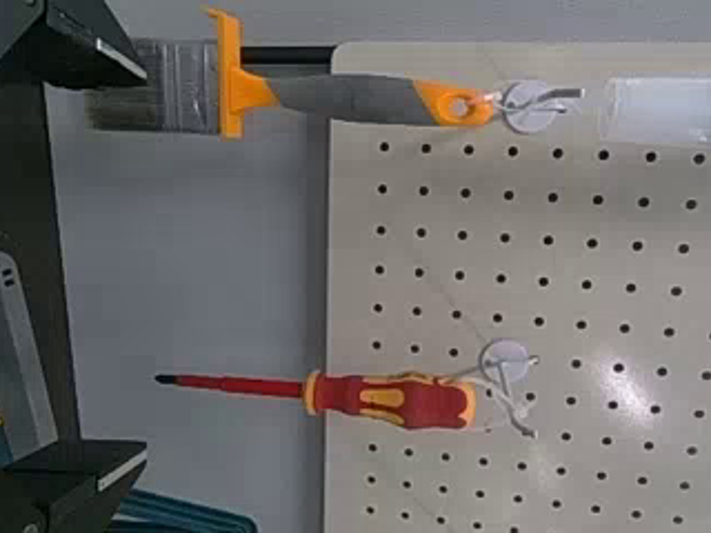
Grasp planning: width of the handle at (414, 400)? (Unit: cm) 2.5 cm, roughly.
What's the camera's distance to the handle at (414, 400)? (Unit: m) Roughly 0.268 m.
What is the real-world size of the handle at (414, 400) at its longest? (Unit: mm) 96 mm or so.
